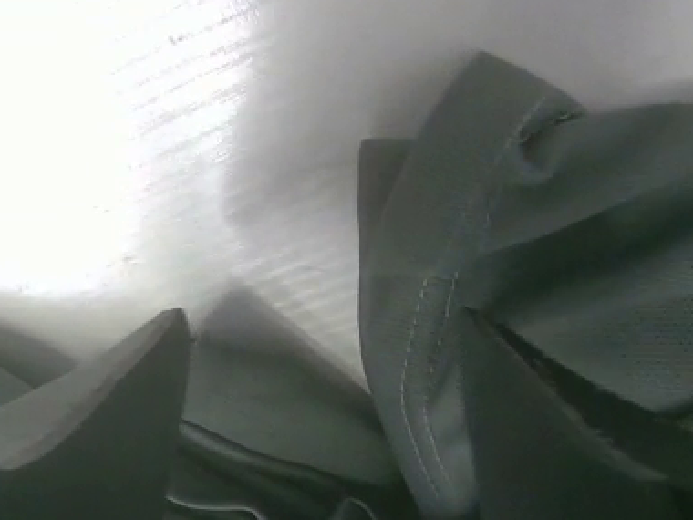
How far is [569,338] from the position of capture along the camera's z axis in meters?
0.15

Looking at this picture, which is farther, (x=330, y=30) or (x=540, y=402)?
(x=330, y=30)

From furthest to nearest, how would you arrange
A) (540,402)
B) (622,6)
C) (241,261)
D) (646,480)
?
1. (241,261)
2. (622,6)
3. (540,402)
4. (646,480)

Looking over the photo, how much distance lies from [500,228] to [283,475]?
0.09 m

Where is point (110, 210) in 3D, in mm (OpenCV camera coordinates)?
(-55, -11, 163)

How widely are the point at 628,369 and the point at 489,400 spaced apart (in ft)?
0.13

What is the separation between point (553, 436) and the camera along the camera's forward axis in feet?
0.30

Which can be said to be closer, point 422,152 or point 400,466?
point 422,152

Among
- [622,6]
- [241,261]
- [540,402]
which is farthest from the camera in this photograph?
[241,261]

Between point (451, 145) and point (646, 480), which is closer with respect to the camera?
point (646, 480)

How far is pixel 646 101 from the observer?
13.6 cm

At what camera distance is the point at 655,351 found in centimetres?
14.7

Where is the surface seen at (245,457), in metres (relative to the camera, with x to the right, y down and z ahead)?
(-0.025, 0.049, 0.176)

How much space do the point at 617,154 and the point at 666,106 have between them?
0.01m

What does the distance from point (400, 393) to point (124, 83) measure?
0.293 ft

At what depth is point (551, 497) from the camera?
0.09 metres

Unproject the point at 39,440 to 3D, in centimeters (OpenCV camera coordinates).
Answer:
(-3.6, 2.1, 8.2)

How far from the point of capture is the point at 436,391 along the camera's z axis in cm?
16.1

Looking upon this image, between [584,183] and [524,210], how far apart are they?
1.2 cm

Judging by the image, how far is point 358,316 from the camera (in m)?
0.16

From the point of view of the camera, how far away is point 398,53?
13.6cm

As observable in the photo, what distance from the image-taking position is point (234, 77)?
14.2 centimetres
